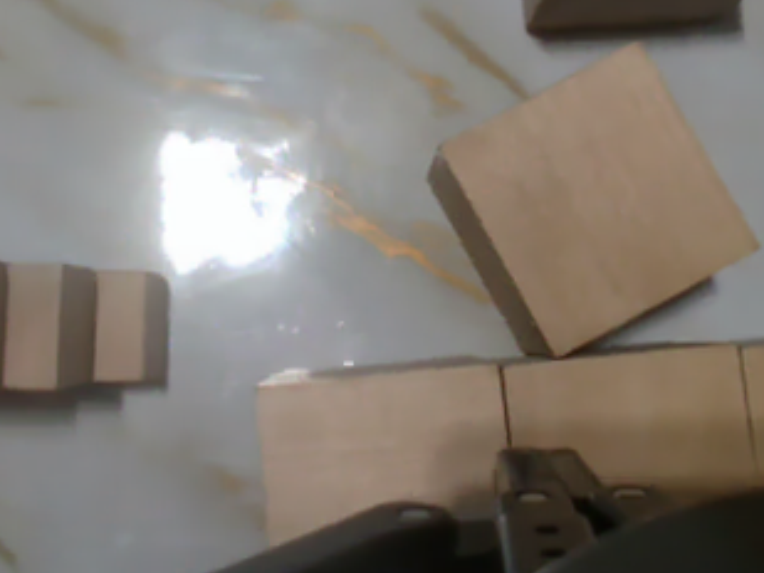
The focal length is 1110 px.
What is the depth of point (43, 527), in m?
0.325
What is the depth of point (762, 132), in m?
0.337
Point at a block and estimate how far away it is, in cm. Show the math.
Pixel: (577, 186)
Edge pixels: (529, 101), (647, 310)
Apparent size = √((647 − 529)² + (310 − 101)²) = 240 px
True size ≈ 5.9 cm
Distance = focal length × true size ÷ apparent size = 1110 × 5.9 ÷ 240 = 27.3 cm
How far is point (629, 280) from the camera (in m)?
0.275
